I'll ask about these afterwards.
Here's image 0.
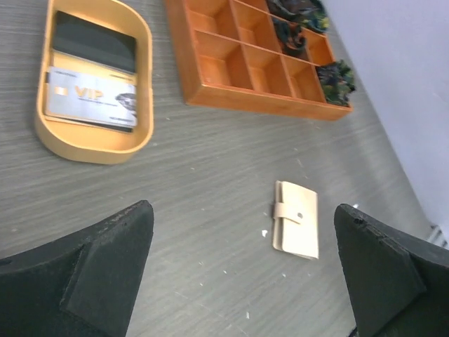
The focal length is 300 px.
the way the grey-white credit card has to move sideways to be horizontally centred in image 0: right.
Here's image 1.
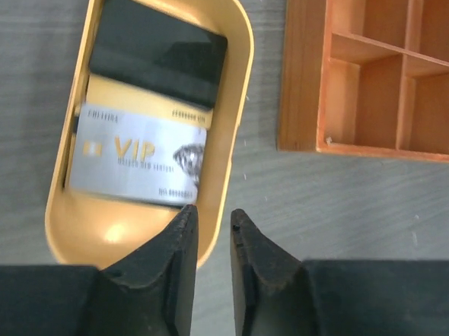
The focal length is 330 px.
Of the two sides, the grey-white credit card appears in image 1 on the left.
